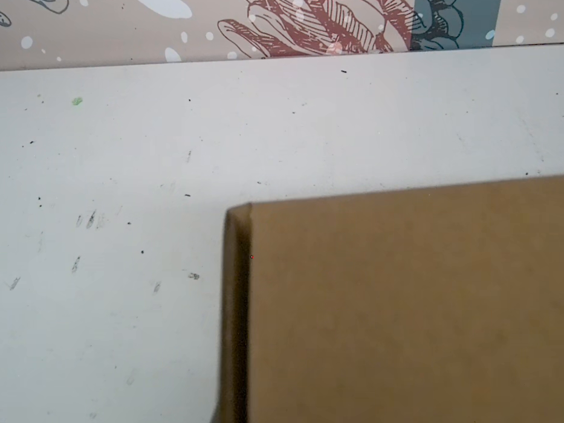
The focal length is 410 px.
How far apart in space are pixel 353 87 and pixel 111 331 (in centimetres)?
28.3

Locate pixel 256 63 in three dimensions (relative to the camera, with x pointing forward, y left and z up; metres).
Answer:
(0.427, 0.029, 0.151)

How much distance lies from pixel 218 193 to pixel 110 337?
11.8 centimetres

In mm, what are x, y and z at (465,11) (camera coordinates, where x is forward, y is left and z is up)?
(432, -196, 202)

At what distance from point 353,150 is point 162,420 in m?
0.219

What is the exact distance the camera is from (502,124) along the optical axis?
339mm

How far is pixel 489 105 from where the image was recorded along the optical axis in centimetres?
35.5

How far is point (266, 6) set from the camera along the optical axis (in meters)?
0.435

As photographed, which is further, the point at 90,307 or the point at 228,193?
the point at 228,193

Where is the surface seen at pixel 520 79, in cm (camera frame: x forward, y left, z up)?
(37.6, -21.6, 11.5)

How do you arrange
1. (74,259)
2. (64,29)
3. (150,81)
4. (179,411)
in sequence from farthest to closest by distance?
(64,29) → (150,81) → (74,259) → (179,411)

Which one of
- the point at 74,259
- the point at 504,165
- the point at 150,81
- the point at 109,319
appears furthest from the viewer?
the point at 150,81

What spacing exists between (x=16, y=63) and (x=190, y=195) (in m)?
0.369

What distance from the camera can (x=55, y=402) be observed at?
221 millimetres

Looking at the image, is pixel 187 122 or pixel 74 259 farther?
pixel 187 122

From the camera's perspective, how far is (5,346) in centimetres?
24.2

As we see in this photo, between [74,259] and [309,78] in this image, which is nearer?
[74,259]

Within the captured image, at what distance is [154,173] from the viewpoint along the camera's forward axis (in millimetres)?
328

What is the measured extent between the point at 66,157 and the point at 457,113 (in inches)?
13.46

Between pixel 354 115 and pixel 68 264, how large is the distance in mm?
253

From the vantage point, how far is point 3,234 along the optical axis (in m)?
0.296

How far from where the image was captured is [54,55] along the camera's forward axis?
0.484 metres

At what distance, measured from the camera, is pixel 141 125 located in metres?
0.369
